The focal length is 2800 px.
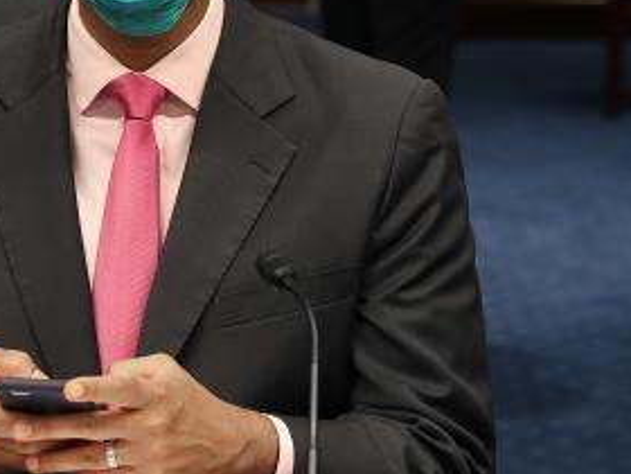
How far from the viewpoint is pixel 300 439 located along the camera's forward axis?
9.30 feet

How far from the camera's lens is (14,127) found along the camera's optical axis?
303 centimetres

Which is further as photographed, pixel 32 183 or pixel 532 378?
pixel 532 378

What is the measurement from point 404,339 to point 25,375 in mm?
480

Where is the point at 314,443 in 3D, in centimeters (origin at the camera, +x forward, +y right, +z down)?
(244, 0, 18)

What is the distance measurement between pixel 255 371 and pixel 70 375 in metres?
0.20

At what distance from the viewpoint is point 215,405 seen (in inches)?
107

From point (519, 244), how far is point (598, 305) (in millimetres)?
654

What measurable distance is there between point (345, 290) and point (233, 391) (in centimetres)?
17

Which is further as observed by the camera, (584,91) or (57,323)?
(584,91)

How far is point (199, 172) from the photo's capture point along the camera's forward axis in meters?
2.97

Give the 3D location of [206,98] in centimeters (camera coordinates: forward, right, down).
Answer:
(302, -12, -15)

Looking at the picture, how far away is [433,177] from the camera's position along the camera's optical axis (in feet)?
10.0

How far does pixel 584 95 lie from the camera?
9754 millimetres

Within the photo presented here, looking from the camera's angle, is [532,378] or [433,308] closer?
[433,308]

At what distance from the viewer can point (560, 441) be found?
18.6 ft

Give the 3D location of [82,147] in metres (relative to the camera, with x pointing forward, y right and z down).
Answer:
(3.05, -0.25, -0.10)

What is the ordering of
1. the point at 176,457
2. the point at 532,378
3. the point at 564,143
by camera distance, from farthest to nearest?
the point at 564,143
the point at 532,378
the point at 176,457

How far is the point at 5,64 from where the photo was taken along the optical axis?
308 cm

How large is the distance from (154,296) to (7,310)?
160mm

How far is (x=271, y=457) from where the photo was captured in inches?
110

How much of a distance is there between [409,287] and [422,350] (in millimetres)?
75

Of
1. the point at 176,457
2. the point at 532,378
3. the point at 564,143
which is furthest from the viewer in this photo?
the point at 564,143
